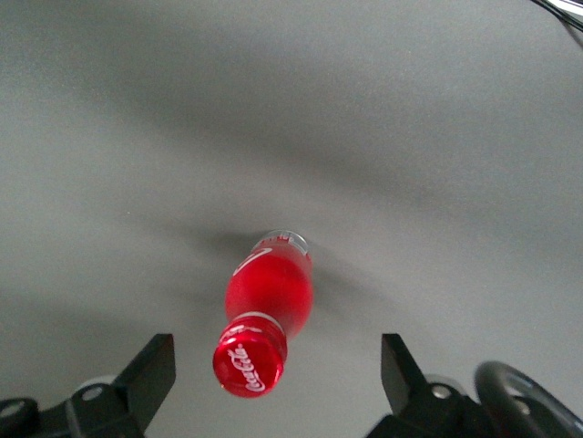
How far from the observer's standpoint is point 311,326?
317 mm

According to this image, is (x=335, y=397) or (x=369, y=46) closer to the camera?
(x=369, y=46)

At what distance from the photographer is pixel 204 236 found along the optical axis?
0.308 metres

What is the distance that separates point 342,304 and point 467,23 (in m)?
0.261

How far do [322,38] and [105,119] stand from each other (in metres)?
0.196

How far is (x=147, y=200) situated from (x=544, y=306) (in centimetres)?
36.7

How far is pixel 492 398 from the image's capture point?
23.2 centimetres

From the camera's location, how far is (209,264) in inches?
12.23

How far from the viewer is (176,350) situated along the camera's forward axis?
31.9cm

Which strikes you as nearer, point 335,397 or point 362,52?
point 362,52

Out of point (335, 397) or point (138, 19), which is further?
point (335, 397)

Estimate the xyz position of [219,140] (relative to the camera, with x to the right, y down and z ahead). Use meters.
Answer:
(-0.065, -0.067, 0.299)

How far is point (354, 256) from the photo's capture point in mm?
310

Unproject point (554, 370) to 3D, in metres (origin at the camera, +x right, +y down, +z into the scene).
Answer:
(0.239, 0.139, 0.322)

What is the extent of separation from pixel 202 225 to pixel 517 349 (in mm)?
307

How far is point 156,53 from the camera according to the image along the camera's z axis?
29.1cm

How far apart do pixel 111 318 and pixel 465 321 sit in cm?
32.2

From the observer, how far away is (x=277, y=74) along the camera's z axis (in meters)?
0.293

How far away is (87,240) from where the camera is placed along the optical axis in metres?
0.309

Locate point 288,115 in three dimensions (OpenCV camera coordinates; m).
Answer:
(-0.006, -0.088, 0.297)

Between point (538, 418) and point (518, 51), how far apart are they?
1.012 feet
